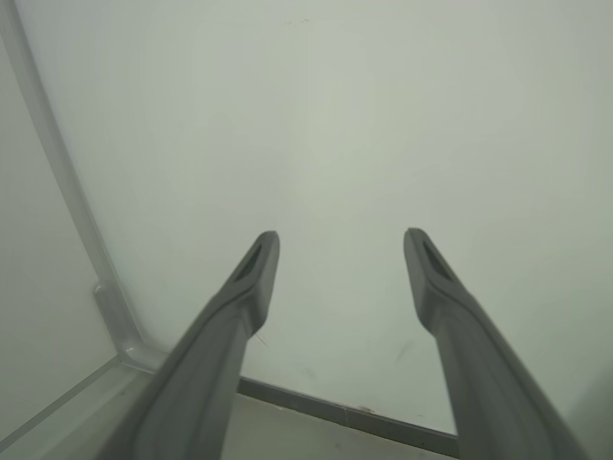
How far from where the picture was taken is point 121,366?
0.698 metres

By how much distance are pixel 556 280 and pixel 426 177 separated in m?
0.157

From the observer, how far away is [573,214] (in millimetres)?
256

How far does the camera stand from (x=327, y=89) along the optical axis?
1.027 ft

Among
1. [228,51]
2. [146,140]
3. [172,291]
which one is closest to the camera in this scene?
[228,51]

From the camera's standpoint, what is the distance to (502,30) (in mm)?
229

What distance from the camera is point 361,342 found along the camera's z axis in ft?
1.432

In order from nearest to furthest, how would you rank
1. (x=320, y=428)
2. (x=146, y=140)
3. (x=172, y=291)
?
(x=146, y=140), (x=320, y=428), (x=172, y=291)

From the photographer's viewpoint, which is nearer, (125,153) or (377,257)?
(377,257)

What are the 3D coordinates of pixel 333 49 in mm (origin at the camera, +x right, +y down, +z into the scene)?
(26, -170, 295)

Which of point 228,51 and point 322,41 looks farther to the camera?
point 228,51

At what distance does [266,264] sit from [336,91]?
0.864ft

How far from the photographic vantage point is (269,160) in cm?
38.1

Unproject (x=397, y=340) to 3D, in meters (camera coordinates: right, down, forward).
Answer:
(0.118, 0.143, 0.405)

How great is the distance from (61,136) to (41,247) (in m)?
0.197

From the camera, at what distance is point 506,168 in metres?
0.267

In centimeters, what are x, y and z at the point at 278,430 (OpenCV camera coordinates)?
(-4.7, 34.4, 54.4)

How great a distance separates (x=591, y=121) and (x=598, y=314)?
0.596 ft

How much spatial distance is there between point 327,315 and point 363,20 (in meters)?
0.350

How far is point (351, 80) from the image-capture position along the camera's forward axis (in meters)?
0.298

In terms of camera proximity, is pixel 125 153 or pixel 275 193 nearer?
pixel 275 193

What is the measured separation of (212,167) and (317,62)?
19.8cm

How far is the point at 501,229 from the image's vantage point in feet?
0.948
